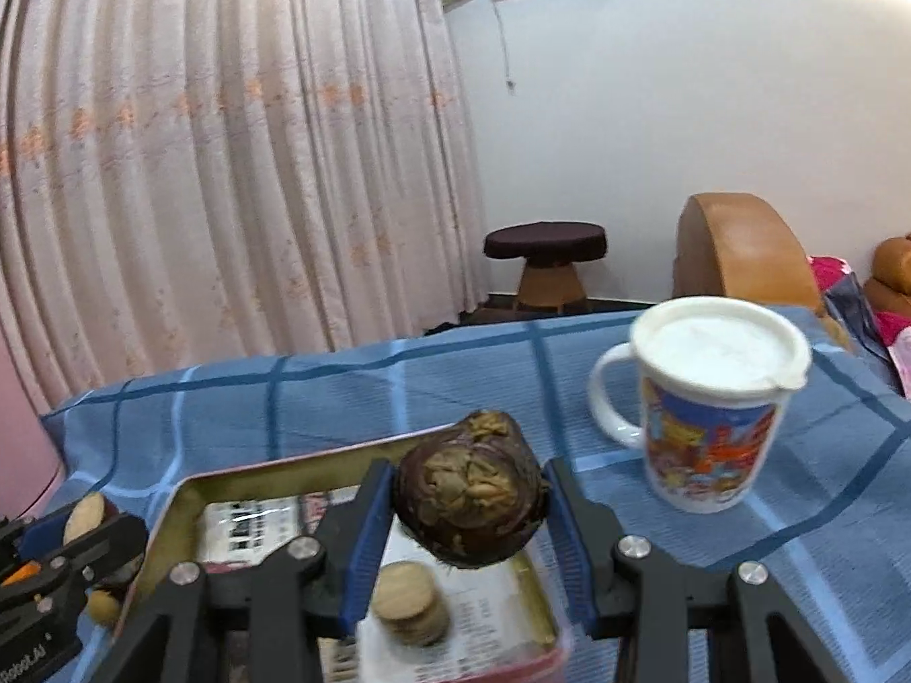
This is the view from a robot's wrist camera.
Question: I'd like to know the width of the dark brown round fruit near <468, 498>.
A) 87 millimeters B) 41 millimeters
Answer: B

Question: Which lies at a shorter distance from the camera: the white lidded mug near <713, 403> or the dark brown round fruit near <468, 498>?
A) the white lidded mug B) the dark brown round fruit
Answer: B

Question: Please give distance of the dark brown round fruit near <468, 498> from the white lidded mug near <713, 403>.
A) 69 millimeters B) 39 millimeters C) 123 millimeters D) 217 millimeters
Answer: C

